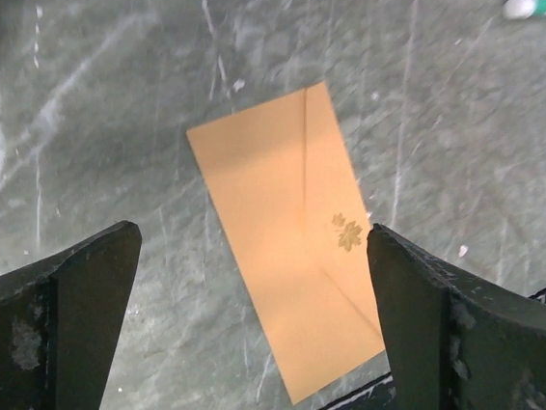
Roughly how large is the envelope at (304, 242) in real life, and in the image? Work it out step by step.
Real size ≈ 21.9 cm
Edge pixels: (255, 106), (350, 370)
Size in pixels = √((350 − 255)² + (370 − 106)²) = 281 px
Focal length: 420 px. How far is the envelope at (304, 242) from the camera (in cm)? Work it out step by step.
Distance from the camera = focal length × real size / size in pixels = 420 × 21.9 / 281 = 32.7 cm
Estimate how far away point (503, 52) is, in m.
0.376
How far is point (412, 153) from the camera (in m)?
0.345
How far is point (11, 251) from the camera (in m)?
0.246
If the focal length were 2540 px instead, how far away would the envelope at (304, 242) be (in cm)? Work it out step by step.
Distance from the camera = focal length × real size / size in pixels = 2540 × 21.9 / 281 = 198.0 cm
